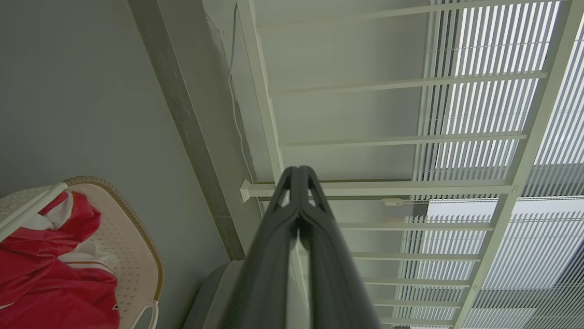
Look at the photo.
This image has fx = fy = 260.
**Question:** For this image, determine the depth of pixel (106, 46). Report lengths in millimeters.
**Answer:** approx. 507 millimeters

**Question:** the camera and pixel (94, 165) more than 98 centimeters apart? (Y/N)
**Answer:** N

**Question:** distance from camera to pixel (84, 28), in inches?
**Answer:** approx. 18.1 inches

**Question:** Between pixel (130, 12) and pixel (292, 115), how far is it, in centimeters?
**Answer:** approx. 64.8 centimeters

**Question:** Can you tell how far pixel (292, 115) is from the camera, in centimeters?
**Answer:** approx. 107.2 centimeters

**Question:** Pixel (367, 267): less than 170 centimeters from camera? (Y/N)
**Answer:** Y

